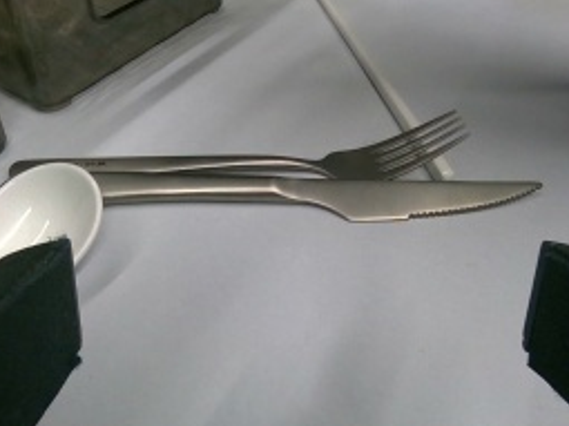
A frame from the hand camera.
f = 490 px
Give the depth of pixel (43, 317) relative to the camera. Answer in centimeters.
7.5 cm
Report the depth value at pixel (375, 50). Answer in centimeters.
30.5 cm
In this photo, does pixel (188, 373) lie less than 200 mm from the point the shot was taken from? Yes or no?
yes
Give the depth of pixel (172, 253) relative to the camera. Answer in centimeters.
17.9 cm
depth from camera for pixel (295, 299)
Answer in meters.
0.174 m
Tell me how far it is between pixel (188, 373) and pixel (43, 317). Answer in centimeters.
8.2 cm
